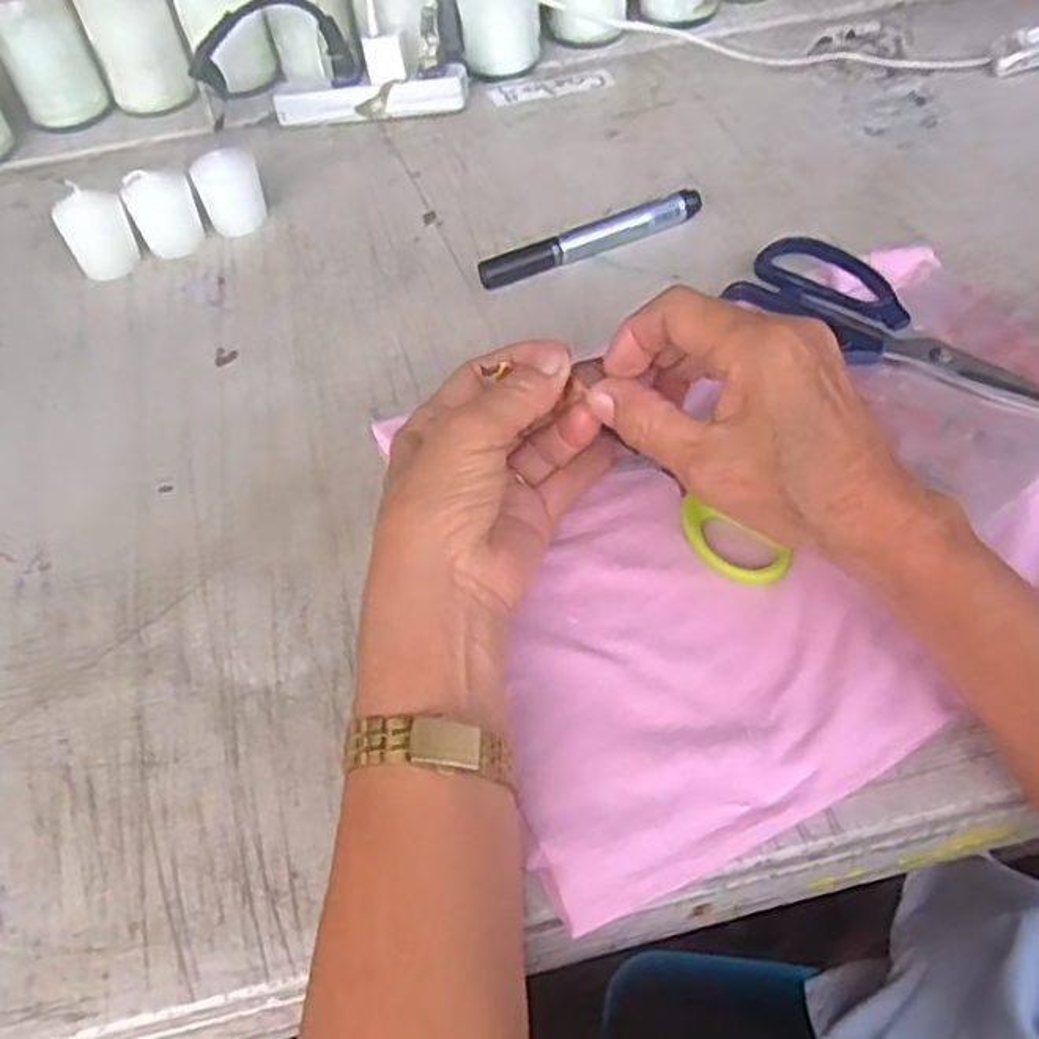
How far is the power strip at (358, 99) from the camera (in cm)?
65.6
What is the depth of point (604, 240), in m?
0.507
